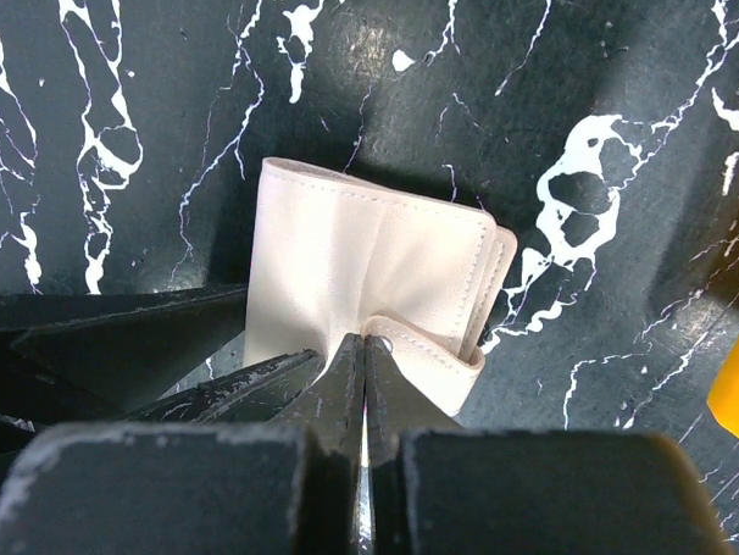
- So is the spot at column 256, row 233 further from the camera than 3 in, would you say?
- yes
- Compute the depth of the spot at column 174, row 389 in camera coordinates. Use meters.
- 0.214 m
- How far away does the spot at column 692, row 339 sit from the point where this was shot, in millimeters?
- 141 mm
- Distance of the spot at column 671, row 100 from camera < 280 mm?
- yes
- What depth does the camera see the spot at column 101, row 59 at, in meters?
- 0.160 m
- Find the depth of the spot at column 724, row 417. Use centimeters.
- 11.5 cm
